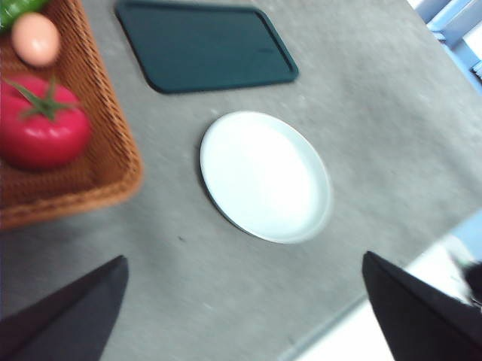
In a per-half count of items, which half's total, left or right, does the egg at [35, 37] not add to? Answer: right
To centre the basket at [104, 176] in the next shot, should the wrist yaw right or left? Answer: left
